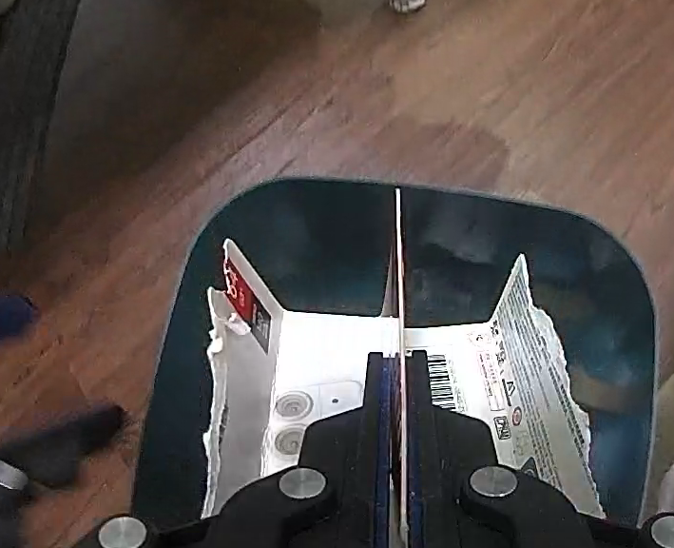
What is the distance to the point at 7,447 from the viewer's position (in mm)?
130

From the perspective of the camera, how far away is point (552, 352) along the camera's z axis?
0.442 ft

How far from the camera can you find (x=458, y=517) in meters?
0.079

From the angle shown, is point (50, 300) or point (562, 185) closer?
point (562, 185)

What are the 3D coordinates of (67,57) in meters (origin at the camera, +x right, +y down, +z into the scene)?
(-0.425, -0.320, 0.790)

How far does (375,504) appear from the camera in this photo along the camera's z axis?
8.4 cm

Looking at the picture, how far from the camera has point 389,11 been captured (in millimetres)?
653

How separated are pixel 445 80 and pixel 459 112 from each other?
46 mm

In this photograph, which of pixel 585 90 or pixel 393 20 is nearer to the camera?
pixel 585 90

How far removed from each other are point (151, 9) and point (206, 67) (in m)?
0.178

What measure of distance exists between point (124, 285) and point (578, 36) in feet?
1.925

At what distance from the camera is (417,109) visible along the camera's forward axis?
60.2 centimetres

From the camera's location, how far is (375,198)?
0.282m

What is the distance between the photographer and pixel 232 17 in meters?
0.718

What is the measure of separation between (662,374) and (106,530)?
507 mm

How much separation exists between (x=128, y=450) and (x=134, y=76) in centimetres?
48.0

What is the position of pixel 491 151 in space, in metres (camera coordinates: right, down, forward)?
(0.156, -0.122, 0.566)

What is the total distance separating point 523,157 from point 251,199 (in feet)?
1.178

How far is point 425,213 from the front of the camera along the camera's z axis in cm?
27.8

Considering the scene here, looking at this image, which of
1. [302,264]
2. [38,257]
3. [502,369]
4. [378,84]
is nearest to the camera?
[502,369]

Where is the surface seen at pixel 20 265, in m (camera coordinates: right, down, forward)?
(-0.418, -0.001, 0.689)

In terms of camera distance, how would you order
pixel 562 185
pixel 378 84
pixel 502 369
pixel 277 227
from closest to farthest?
pixel 502 369 → pixel 277 227 → pixel 562 185 → pixel 378 84

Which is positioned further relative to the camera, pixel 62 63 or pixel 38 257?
pixel 62 63
